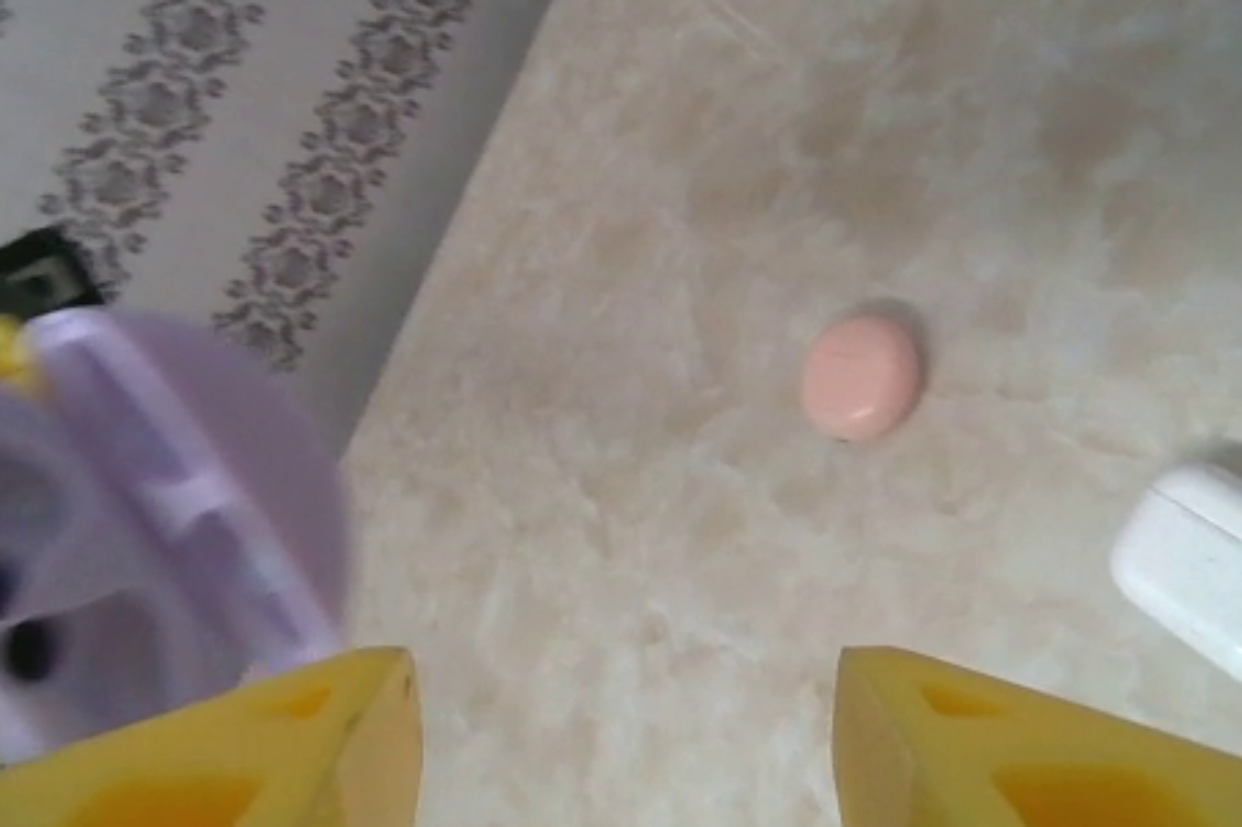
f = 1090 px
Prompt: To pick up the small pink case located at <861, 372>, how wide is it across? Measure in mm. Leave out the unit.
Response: 46

